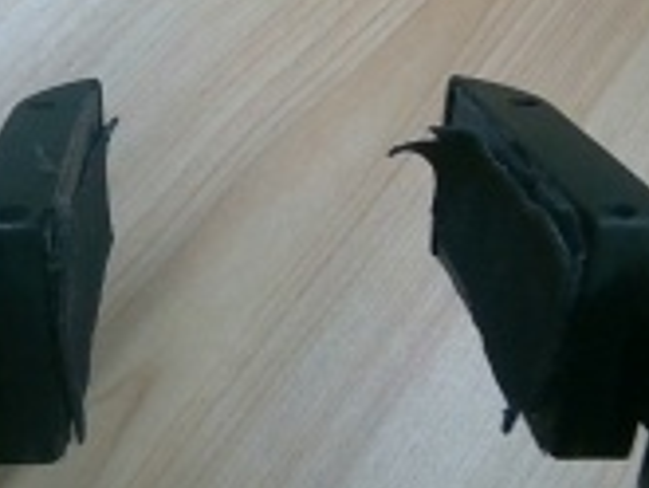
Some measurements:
Taking the spot at (123, 206) as the reference, the spot at (560, 9) is farther away by 4 cm.
Looking through the camera, the spot at (300, 352) is about 17 cm away.
The distance from the camera to the spot at (186, 9) is 19 cm.
Relative to the camera, the spot at (269, 415) sits at a depth of 17 cm.
